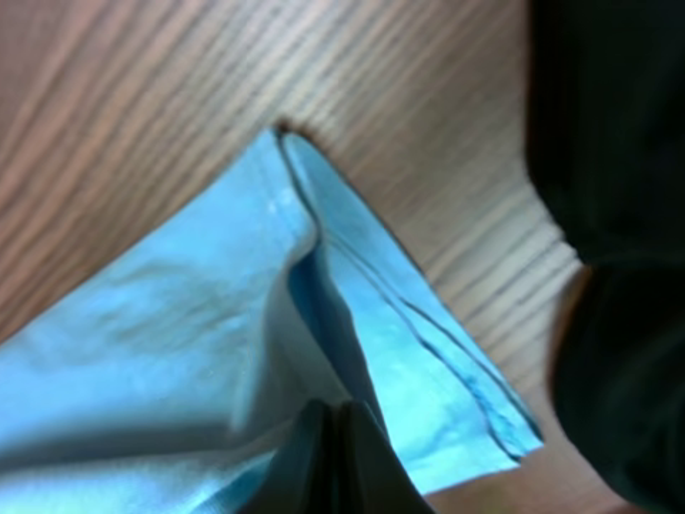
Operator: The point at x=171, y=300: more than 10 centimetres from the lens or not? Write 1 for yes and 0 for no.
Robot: 1
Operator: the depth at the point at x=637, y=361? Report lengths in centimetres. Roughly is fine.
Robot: About 18 centimetres from the camera.
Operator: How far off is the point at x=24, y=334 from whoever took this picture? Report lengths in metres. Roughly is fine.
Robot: 0.23 metres or so.
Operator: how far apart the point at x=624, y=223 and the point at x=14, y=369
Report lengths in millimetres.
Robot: Around 291 millimetres.
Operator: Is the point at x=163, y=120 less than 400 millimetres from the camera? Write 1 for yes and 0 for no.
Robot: 1
